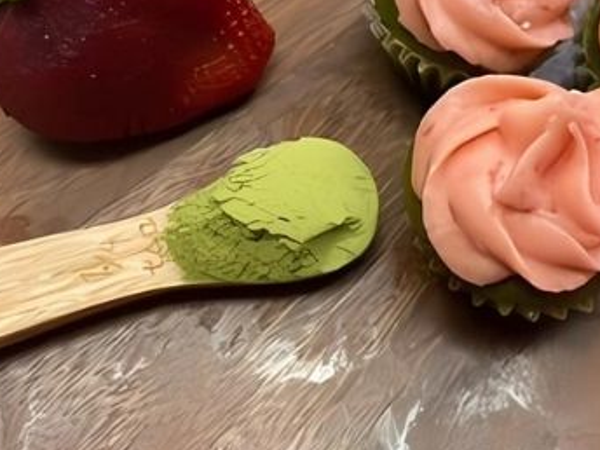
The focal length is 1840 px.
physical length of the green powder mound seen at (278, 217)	1.6 inches
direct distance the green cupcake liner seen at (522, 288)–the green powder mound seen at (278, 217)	1.8 inches
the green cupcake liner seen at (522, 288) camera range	12.8 inches
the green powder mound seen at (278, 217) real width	1.0 inches
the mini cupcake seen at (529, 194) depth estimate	12.5 inches
